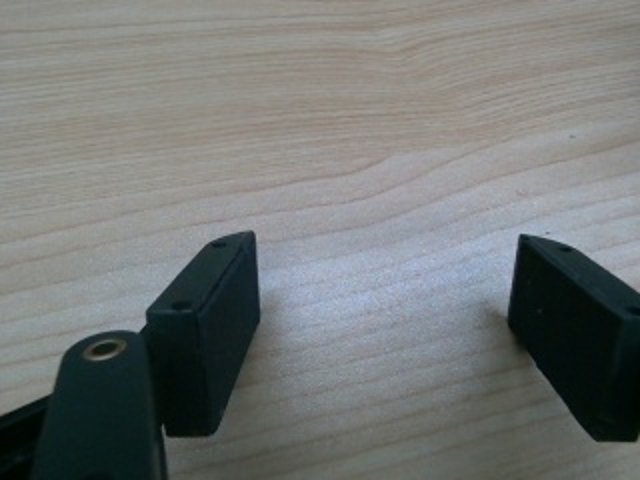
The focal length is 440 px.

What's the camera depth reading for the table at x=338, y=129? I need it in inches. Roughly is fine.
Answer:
6 inches
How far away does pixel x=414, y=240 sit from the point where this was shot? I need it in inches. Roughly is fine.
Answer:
5 inches
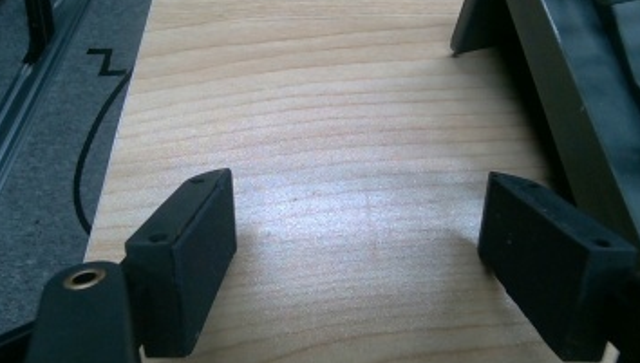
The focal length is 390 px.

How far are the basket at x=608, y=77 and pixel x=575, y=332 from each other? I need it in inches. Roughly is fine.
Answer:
3 inches
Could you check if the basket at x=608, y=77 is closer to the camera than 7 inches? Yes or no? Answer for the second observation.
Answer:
yes
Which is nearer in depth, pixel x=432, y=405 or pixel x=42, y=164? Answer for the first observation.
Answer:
pixel x=432, y=405
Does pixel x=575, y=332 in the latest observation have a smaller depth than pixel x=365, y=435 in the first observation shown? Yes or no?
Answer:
yes
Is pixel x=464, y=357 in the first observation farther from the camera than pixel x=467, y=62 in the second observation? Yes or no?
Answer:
no
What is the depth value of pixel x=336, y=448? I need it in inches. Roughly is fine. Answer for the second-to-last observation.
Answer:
4 inches
